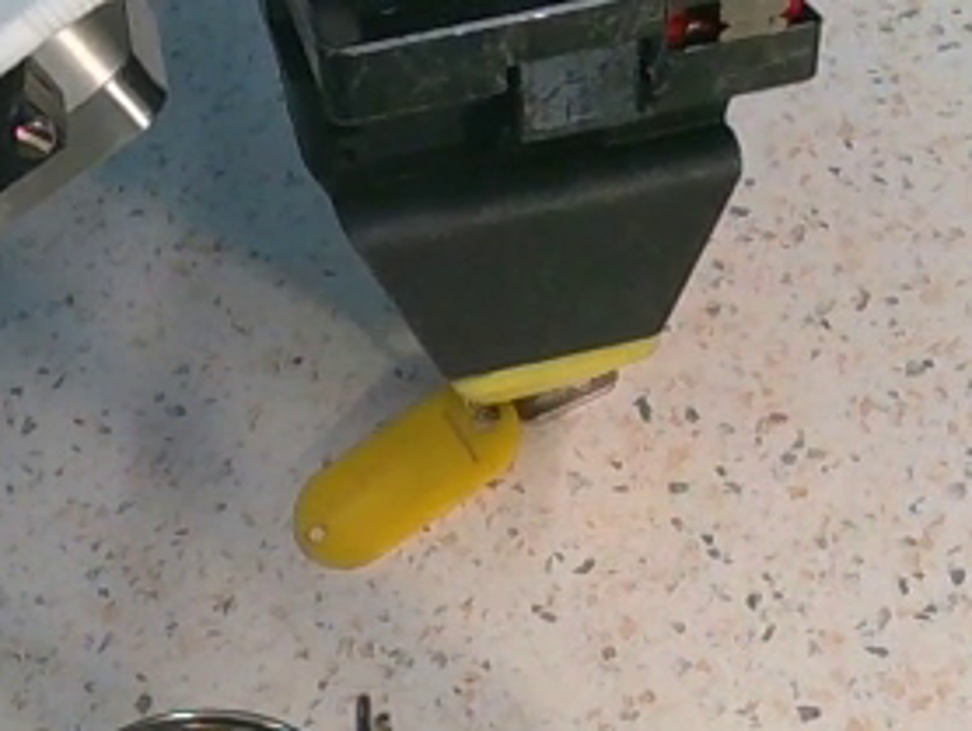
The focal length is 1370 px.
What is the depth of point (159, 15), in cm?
34.6
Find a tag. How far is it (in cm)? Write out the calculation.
Location: (410, 484)
Opposite edges: (376, 430), (437, 519)
Size in the image = √((437 - 376)² + (519 - 430)²) = 108 px
True size ≈ 2.1 cm
Distance from the camera = focal length × true size / size in the image = 1370 × 2.1 / 108 = 26.6 cm
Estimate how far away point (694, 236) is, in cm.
20.3
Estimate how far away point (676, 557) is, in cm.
24.5
